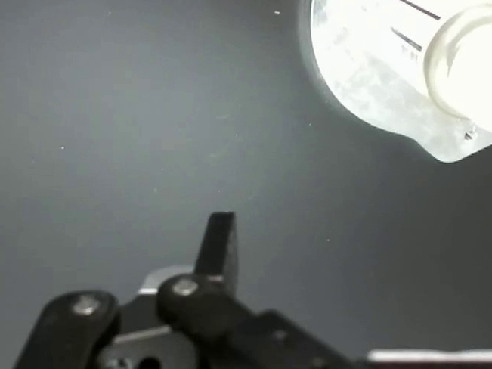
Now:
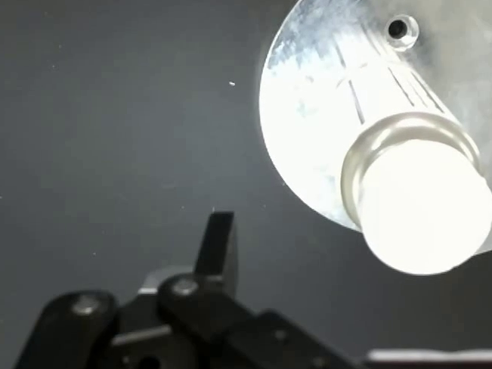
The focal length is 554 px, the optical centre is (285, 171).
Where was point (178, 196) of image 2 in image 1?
[232, 125]
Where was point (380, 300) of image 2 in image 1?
[412, 197]
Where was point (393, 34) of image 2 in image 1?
out of view
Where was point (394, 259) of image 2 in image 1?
[489, 122]
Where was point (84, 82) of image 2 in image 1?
[140, 26]
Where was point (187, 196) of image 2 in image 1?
[240, 125]
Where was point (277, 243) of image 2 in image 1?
[322, 158]
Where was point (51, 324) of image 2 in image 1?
on the gripper
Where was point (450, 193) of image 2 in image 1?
out of view
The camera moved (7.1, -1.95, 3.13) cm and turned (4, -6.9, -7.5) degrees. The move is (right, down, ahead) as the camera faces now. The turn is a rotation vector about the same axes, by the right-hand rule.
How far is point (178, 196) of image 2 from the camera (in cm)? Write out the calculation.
In image 1: (232, 125)
Lens distortion: small
With the camera's turn undone = (232, 125) rotated by (-4, 6.9, 7.5) degrees = (303, 162)
Parallax in x = 303 − 178 = 125 px
Pixels from centre = 303 − 285 = 18 px
Depth = (focal length × move right − pixels from centre × move ahead) / parallax = (554 × 7.1 − 18 × 3.13) / 125 = (3933.4 − 56.34) / 125 = 3877.06 / 125 = 31.0 cm
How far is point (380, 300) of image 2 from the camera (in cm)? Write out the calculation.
In image 1: (412, 197)
Lens distortion: small
With the camera's turn undone = (412, 197) rotated by (-4, 6.9, 7.5) degrees = (478, 259)
Parallax in x = 478 − 380 = 98 px
Pixels from centre = 478 − 285 = 193 px
Depth = (focal length × move right − pixels from centre × move ahead) / parallax = (554 × 7.1 − 193 × 3.13) / 98 = (3933.4 − 604.09) / 98 = 3329.31 / 98 = 34.0 cm
